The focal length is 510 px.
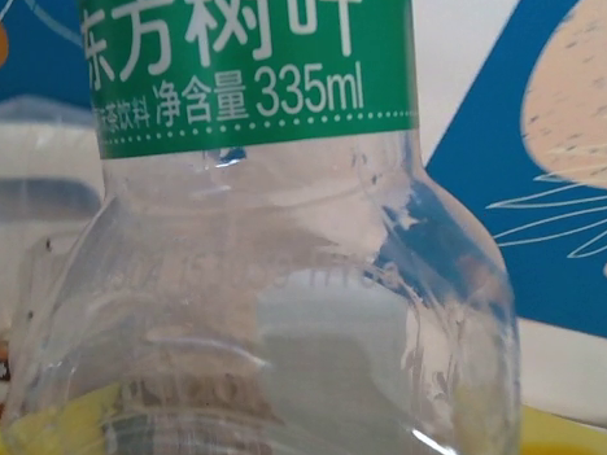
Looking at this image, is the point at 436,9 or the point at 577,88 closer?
the point at 436,9

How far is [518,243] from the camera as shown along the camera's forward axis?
1.301 feet

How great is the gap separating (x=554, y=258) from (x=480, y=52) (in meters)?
0.190

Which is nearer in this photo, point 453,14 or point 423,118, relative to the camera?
point 453,14

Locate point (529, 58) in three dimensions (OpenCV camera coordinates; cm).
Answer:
(13.0, -9.7, 29.7)

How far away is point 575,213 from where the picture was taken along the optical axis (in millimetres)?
373

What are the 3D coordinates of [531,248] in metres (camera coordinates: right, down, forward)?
(0.174, 0.016, 0.399)

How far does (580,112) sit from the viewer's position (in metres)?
0.319

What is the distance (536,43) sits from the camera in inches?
11.45

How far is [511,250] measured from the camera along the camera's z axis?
1.320 feet

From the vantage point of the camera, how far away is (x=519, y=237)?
392 mm

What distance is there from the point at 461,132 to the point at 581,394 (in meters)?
0.358

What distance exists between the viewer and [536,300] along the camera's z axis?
44.0 centimetres

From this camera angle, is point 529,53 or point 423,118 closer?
point 529,53

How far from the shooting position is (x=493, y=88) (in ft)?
1.020

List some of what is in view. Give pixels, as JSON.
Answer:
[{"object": "clear plastic bottle", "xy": [250, 279]}]

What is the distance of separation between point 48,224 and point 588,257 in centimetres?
37.9

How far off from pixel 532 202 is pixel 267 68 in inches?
13.42
